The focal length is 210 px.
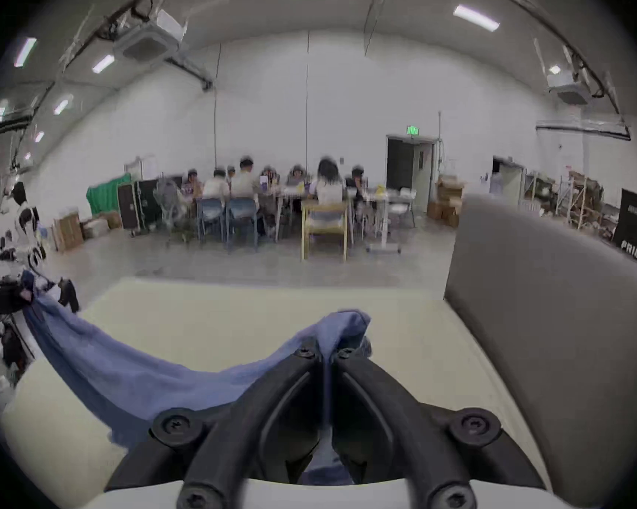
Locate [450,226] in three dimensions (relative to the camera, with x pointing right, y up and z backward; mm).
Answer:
(3159, 670, -4401)

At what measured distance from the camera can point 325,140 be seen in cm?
495.5

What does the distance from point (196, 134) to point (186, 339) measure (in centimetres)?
643.8

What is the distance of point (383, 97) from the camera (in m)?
4.426

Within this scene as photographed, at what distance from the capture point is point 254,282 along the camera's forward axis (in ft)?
6.866

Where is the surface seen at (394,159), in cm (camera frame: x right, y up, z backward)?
(216.5, 271.8, -541.6)

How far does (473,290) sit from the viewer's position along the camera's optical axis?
68.3 centimetres

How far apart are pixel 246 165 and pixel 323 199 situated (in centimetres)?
130.7

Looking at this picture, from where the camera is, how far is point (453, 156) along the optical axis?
492.1cm

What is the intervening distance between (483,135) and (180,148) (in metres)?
9.368

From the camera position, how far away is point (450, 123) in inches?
178.67

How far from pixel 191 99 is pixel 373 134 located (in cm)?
547.2

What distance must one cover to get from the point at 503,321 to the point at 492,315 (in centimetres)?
6.7

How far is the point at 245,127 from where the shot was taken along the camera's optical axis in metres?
4.834

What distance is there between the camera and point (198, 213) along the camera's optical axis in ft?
9.738

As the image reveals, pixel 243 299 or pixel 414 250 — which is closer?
pixel 243 299

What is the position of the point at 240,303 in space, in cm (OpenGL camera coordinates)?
(-35.6, -22.3, -90.4)

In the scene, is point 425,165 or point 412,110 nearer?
point 412,110

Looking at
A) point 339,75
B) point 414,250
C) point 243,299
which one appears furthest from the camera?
point 339,75

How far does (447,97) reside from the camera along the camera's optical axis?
4231 millimetres

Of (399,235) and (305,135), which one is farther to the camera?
(305,135)

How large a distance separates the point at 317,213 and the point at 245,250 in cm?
119.6

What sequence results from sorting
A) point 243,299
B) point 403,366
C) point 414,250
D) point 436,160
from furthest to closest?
1. point 436,160
2. point 414,250
3. point 243,299
4. point 403,366
